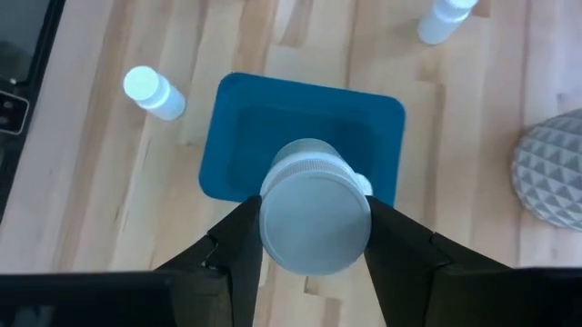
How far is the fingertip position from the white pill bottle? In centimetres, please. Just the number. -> 1.5
